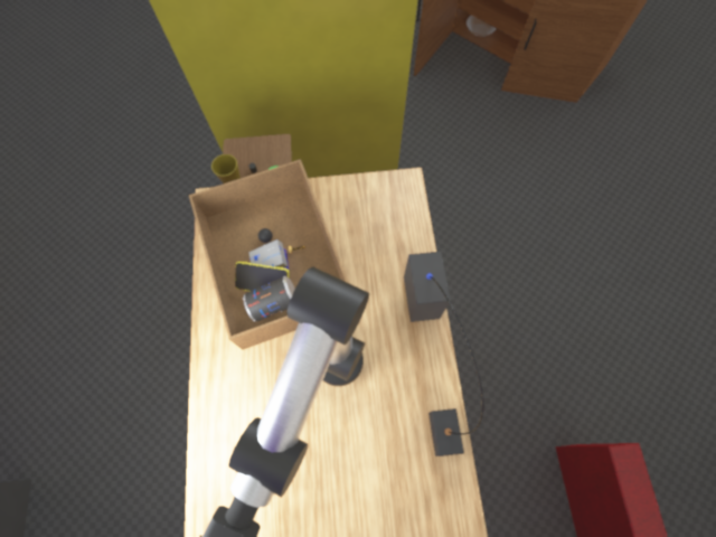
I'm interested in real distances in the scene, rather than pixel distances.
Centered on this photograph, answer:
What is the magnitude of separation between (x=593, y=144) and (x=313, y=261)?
1727 mm

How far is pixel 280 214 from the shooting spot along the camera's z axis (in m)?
1.282

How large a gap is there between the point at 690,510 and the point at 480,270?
115.2cm

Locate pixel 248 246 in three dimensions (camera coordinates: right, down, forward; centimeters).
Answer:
(-29.6, -5.9, 124.7)

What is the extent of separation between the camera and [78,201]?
7.115 feet

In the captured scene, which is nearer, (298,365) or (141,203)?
(298,365)

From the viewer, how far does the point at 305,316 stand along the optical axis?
704 mm

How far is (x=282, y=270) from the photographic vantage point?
3.670 ft

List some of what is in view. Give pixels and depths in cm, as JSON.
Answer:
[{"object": "can", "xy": [269, 299], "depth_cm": 105.3}, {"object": "phone", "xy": [256, 275], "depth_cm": 114.3}, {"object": "cup", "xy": [225, 168], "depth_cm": 130.6}, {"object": "box", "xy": [270, 255], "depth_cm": 115.7}]

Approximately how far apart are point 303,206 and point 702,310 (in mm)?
1761

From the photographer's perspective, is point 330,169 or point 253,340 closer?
point 253,340

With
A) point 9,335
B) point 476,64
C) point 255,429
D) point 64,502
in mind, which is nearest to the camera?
point 255,429

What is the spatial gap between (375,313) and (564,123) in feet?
5.609

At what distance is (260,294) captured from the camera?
1059 millimetres

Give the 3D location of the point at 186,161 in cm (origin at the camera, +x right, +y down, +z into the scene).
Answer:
(-83.9, -52.2, 224.3)

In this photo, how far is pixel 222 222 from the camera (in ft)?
4.186

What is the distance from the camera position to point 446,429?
1011 mm

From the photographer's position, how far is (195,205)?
1179 mm
